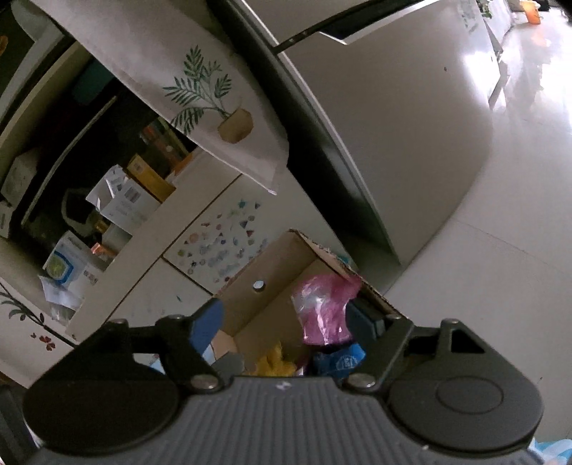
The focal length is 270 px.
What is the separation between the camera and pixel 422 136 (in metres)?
0.44

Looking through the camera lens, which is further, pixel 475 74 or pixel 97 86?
pixel 475 74

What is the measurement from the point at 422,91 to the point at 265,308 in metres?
0.49

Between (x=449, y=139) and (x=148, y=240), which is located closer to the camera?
(x=148, y=240)

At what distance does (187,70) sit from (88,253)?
1.176 ft

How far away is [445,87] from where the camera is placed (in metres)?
0.42

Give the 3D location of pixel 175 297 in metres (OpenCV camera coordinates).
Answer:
(-0.197, 0.102, 0.452)

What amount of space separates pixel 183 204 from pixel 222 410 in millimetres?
398

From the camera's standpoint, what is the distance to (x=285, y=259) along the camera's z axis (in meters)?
0.38

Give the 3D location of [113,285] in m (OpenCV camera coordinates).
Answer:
(-0.293, 0.076, 0.391)

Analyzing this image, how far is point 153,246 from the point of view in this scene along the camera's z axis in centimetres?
40.4

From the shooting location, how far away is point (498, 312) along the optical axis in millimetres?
401

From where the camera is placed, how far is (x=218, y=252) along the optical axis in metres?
0.46

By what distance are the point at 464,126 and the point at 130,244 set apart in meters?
0.77

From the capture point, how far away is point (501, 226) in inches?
19.54

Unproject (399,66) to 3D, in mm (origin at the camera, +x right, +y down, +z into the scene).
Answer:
(204, -305, 357)

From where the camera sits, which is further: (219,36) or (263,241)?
(263,241)

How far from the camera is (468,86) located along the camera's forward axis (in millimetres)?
464

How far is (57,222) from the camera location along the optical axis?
0.39 metres

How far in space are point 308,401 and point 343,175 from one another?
49.9 centimetres

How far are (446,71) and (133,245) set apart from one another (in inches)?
28.04
